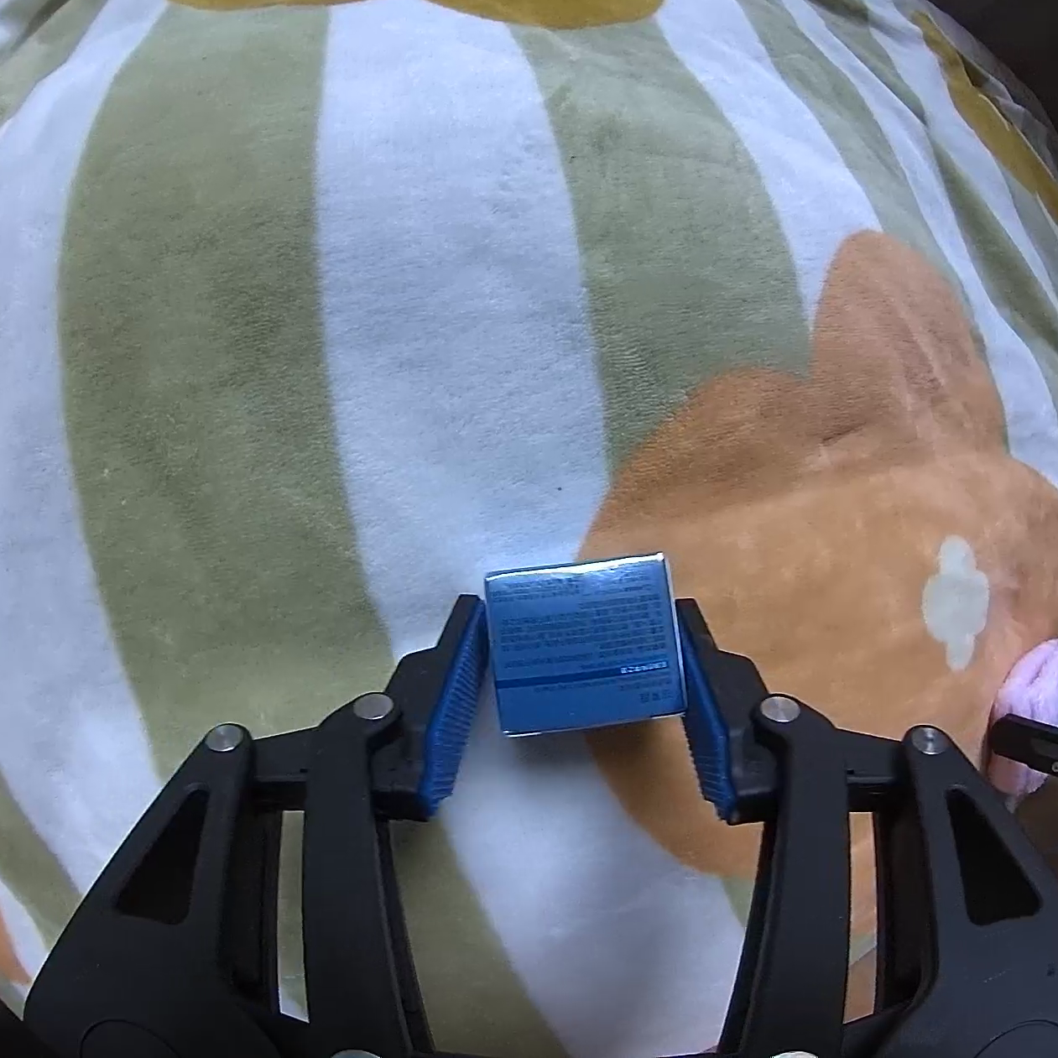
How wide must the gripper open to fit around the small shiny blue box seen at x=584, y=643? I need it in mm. Probably around 39 millimeters.
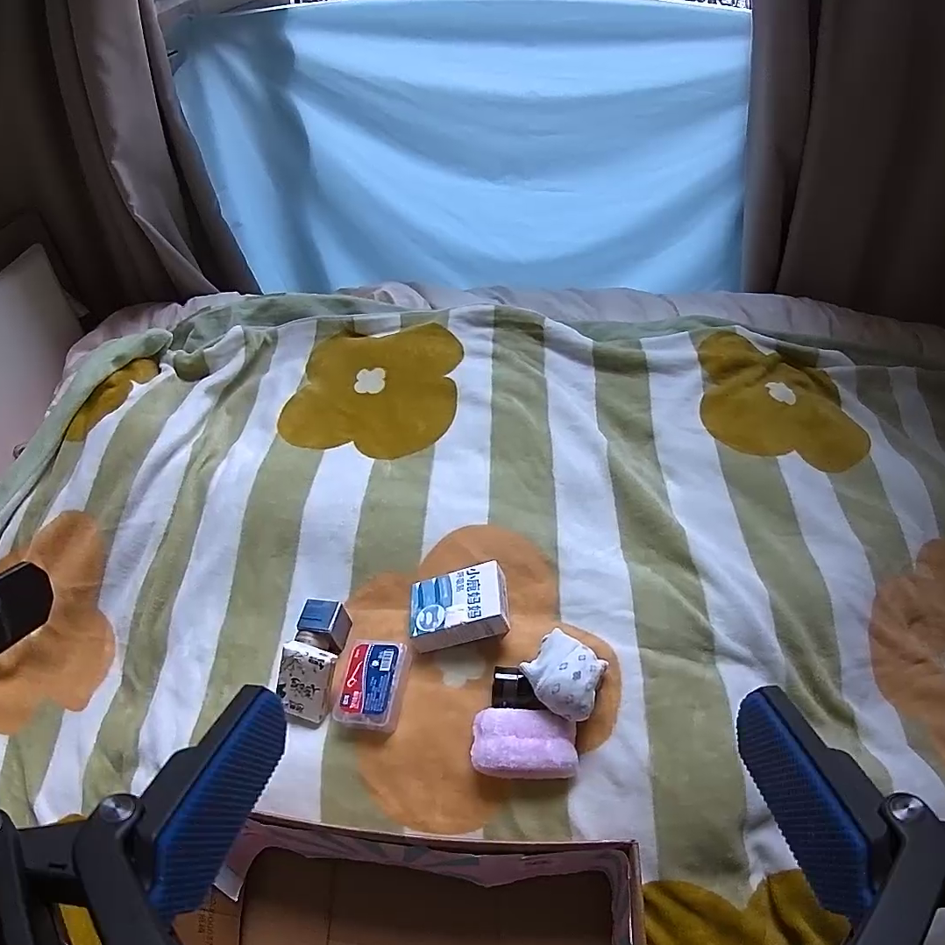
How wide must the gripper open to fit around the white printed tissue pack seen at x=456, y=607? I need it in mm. Probably around 87 millimeters.
